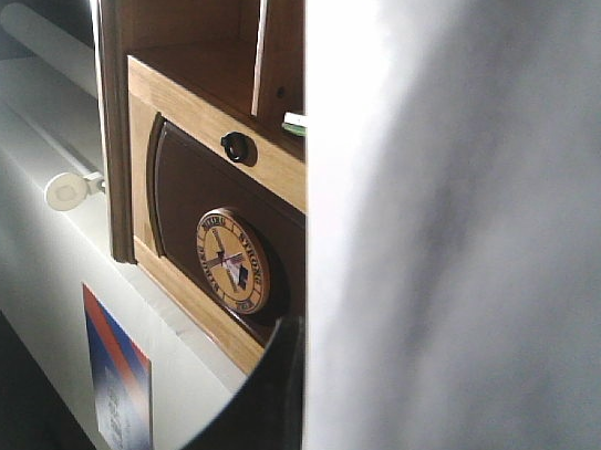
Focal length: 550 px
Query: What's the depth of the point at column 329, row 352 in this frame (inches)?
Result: 3.2 inches
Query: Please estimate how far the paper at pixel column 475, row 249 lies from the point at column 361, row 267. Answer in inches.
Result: 0.6 inches
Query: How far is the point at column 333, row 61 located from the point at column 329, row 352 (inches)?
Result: 1.6 inches
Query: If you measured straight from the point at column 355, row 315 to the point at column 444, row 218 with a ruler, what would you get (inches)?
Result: 0.8 inches
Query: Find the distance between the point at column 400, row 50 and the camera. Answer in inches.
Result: 2.4 inches
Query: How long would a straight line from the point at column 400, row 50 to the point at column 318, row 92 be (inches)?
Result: 0.6 inches
